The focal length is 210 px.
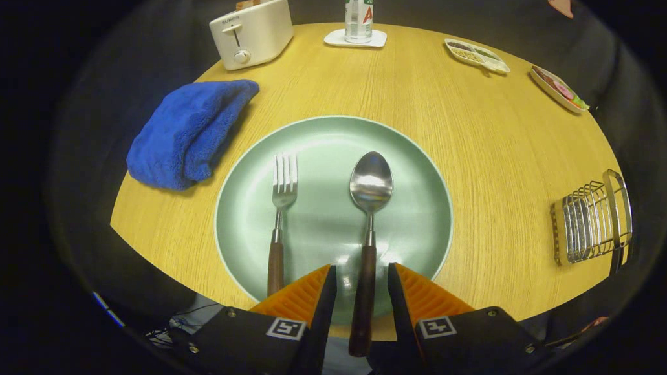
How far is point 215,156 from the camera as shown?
212 millimetres

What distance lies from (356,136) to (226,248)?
164mm

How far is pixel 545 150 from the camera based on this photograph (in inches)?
7.27

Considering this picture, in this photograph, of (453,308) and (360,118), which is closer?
(453,308)

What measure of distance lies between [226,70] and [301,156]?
34.2 centimetres

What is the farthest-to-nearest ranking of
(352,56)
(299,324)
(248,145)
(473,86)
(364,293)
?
(352,56)
(473,86)
(248,145)
(364,293)
(299,324)

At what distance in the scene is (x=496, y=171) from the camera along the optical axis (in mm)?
184

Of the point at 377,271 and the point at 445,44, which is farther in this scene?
the point at 445,44

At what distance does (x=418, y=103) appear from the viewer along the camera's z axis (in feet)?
0.80

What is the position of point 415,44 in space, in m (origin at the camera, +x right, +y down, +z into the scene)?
(0.174, -0.384, 0.355)

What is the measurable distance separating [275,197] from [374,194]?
8.5 cm

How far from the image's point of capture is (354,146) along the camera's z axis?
19.9cm

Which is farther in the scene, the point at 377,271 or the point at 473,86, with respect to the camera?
the point at 473,86

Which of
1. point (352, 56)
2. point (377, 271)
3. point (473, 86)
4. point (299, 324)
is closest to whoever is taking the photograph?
point (299, 324)

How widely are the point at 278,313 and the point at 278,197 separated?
116mm

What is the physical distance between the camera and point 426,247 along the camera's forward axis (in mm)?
150

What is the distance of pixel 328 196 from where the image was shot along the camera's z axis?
0.18 m

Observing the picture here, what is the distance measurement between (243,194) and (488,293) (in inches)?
9.71

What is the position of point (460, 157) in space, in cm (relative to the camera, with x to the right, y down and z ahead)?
(13.5, -3.8, 19.7)

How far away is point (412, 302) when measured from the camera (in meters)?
0.09

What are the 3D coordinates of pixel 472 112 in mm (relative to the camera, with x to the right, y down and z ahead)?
(188, -122, 230)

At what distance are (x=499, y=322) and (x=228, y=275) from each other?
7.81 inches

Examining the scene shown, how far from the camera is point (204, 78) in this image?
0.34m
